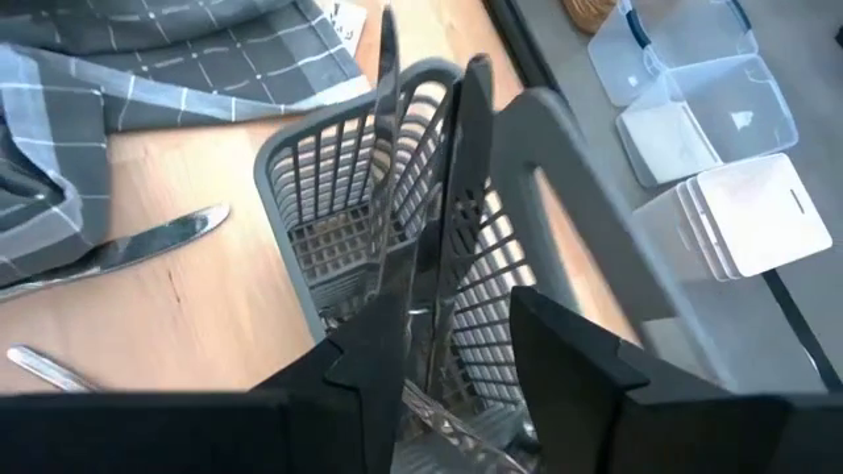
Which direction, left or right, in the camera's frame, would you tell someone to slide the gripper so it sits level with the knife seen at (127, 250) side to side? -> left
Suppose the image is a map with north at the bottom. Is the silverware seen at (21, 354) north of the knife seen at (127, 250)? -> yes
